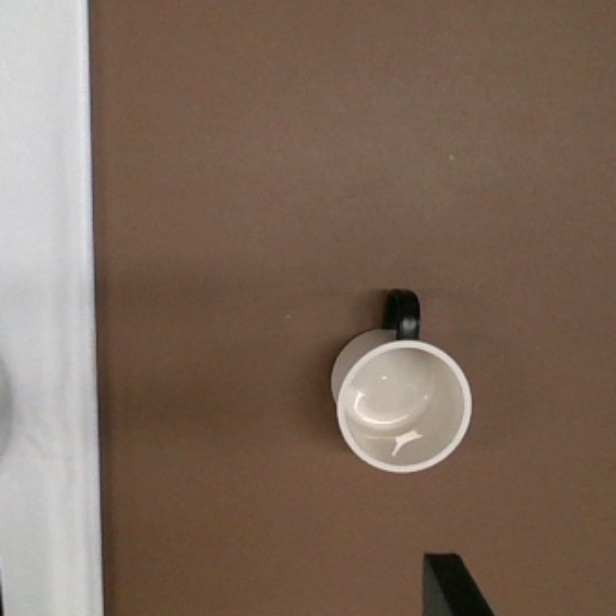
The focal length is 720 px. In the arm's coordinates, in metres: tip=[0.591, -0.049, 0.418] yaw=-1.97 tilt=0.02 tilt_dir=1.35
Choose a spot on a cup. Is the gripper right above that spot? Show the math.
Cup: pixel (400, 393)
Going straight down, the gripper lands at: (251, 320)
Offset right in the picture ≈ 0.120 m
Offset up in the picture ≈ -0.060 m
Picture right, in the arm's axes = (cos(yaw), sin(yaw)) = (cos(-1.97), sin(-1.97)) = (-0.389, -0.921)
Picture up, in the arm's axes = (-sin(yaw), cos(yaw)) = (0.921, -0.389)
Move = offset right · picture right + offset up · picture up = 0.120 · (-0.389, -0.921) + (-0.060) · (0.921, -0.389) = (-0.102, -0.087) m
New position = tip + move = (0.591, -0.049) + (-0.102, -0.087) = (0.489, -0.136) m
Distance to move = √((-0.102)² + (-0.087)²) = 0.134 m
Lined up (within 0.02 m)? 0.134 ≥ 0.02, so no
